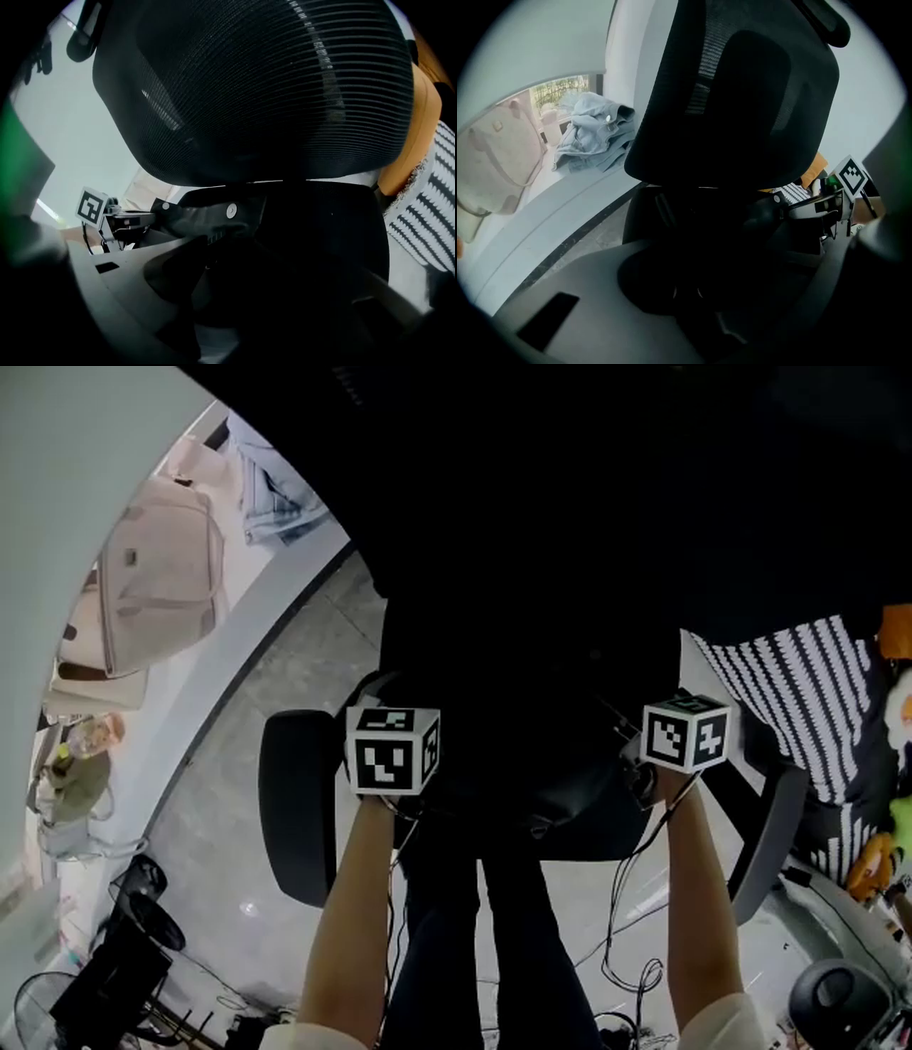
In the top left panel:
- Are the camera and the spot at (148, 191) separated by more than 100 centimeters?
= no
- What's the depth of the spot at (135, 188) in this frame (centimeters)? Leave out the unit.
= 62.5
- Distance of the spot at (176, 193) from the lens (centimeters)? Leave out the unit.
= 64.4
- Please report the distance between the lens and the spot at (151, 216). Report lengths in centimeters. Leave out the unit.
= 24.4
